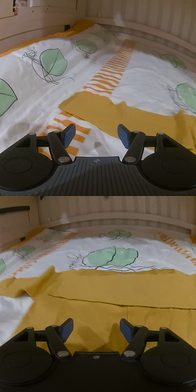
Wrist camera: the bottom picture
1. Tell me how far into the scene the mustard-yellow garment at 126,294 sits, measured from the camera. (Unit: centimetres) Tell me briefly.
In camera coordinates, the mustard-yellow garment at 126,294 has a depth of 21.8 cm.
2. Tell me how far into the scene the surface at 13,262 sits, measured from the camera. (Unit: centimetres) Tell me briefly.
In camera coordinates, the surface at 13,262 has a depth of 53.9 cm.
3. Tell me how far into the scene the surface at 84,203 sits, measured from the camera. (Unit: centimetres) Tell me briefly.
In camera coordinates, the surface at 84,203 has a depth of 91.0 cm.
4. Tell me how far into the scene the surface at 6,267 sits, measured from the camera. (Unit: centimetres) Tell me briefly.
In camera coordinates, the surface at 6,267 has a depth of 49.1 cm.
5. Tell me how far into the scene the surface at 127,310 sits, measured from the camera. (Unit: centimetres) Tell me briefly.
In camera coordinates, the surface at 127,310 has a depth of 18.6 cm.
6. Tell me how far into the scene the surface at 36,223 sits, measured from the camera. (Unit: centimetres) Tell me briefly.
In camera coordinates, the surface at 36,223 has a depth of 103.4 cm.
